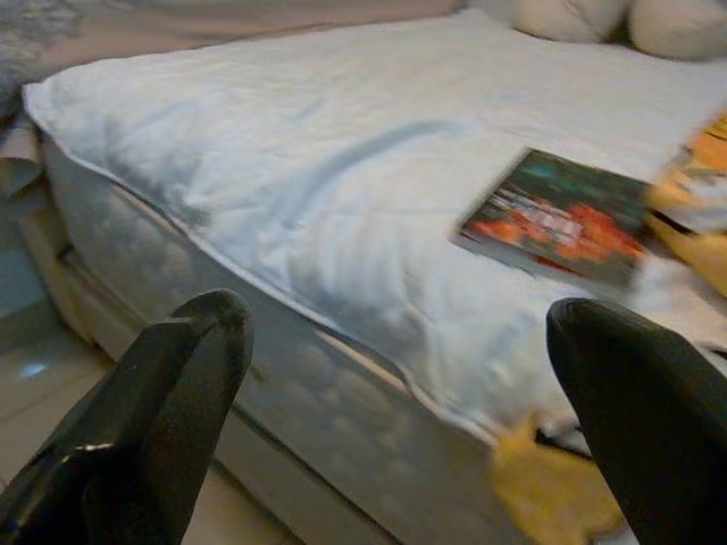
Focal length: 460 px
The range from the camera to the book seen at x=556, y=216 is 16.0 inches.
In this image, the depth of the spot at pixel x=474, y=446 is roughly 13.4 inches.
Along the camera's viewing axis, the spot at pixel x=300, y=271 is 16.4 inches out.
